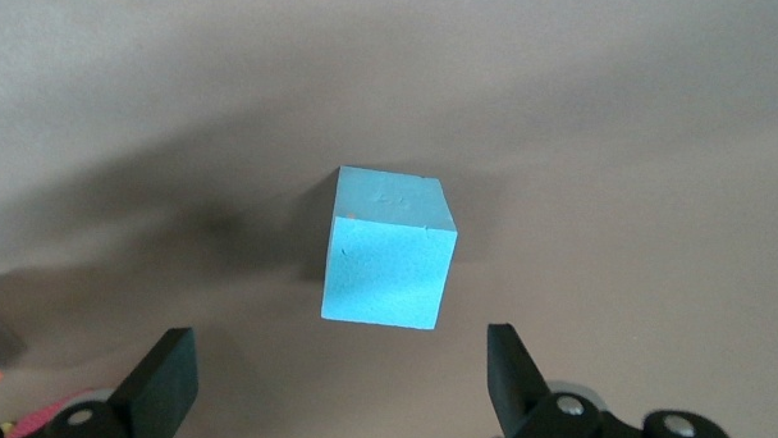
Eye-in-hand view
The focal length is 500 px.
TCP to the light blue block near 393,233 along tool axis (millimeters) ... 74
